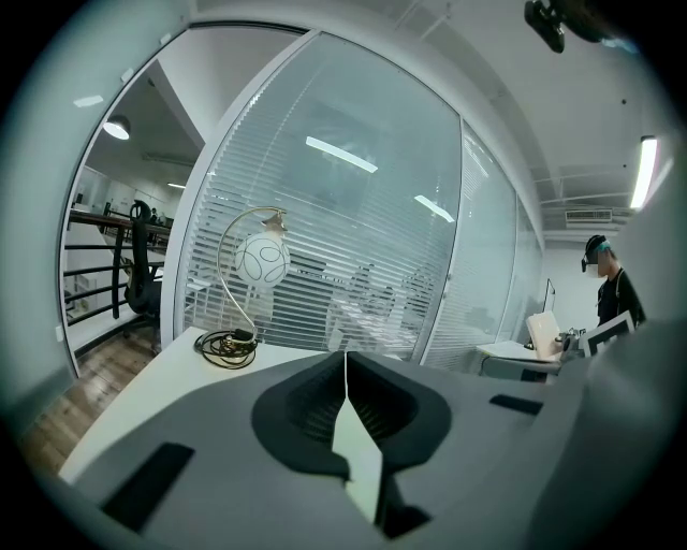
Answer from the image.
Find the depth of point column 261, row 190. A rough figure will do.
0.43 metres
From the camera, how far is point column 464, row 168? A rough figure will do.
0.70 metres
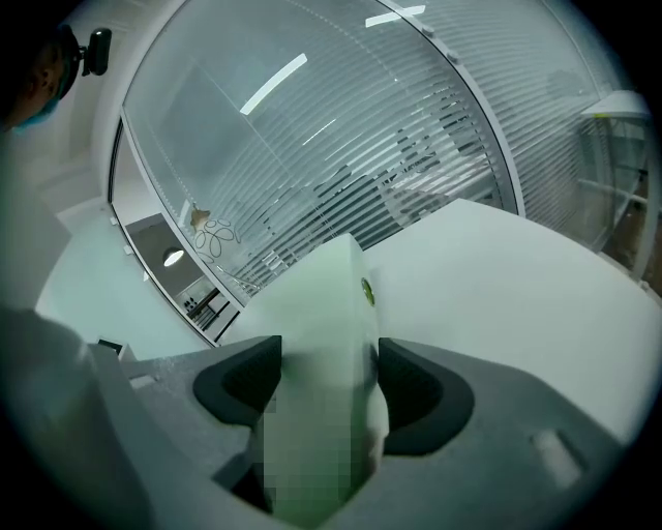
Find the depth of point column 454, row 305. A rough figure will do.
0.14 metres
From the camera, how far is point column 220, row 173? A rough figure will do.
0.39 metres
